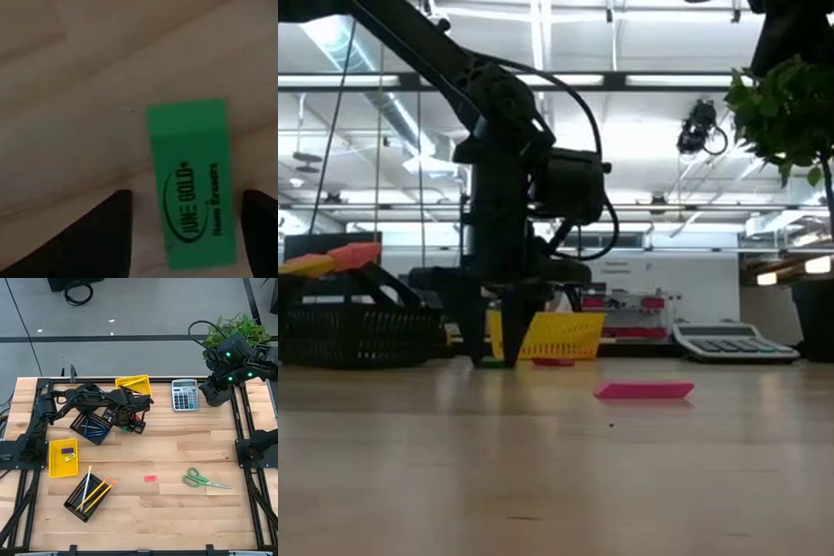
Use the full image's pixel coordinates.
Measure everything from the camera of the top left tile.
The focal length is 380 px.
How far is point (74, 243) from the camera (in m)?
0.071
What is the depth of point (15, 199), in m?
0.108
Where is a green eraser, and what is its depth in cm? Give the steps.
Pixel: (192, 183)
Edge pixels: (155, 188), (231, 180)
Size in pixels = √((231 - 155)² + (188 - 180)²) = 76 px
Physical size ≈ 2.0 cm
Depth = focal length × physical size / size in pixels = 380 × 2.0 / 76 = 10.0 cm
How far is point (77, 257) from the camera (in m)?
0.066
